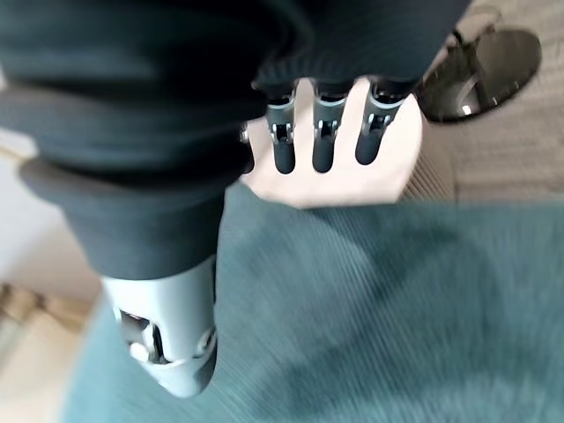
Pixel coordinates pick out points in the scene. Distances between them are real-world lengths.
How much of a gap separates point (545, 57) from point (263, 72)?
108.7cm

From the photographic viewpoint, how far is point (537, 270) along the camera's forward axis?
0.120 m

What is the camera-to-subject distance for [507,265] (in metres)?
0.127

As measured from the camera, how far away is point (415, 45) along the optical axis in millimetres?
68

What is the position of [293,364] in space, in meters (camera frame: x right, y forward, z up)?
(0.012, 0.144, -0.072)

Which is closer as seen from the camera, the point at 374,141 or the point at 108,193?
the point at 108,193

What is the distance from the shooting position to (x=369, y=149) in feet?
0.529

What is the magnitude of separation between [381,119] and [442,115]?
2.875 ft

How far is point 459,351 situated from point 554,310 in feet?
0.130

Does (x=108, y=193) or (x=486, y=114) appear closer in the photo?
(x=108, y=193)

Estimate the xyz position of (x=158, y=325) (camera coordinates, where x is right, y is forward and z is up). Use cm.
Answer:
(-2.7, 6.7, -2.4)

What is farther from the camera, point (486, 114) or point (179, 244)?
point (486, 114)

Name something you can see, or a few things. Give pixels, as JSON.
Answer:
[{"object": "cushion", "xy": [370, 299]}]

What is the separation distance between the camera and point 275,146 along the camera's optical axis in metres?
0.165

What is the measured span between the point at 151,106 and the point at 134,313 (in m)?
0.046

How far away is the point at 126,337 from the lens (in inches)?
2.76

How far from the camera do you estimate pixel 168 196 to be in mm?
51

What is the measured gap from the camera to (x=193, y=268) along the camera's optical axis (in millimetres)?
64
